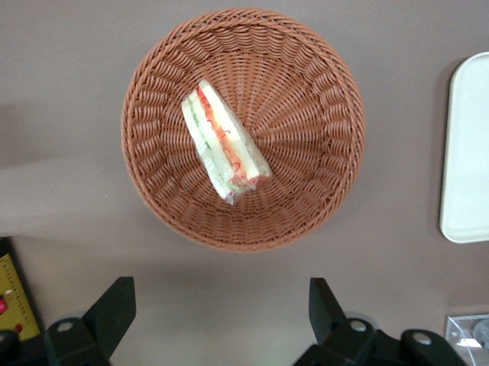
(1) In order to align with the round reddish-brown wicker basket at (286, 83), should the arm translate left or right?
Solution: Right
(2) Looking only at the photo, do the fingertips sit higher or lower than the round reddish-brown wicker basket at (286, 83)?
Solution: Lower
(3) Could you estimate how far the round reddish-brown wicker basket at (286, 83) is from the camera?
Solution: 36.9 centimeters
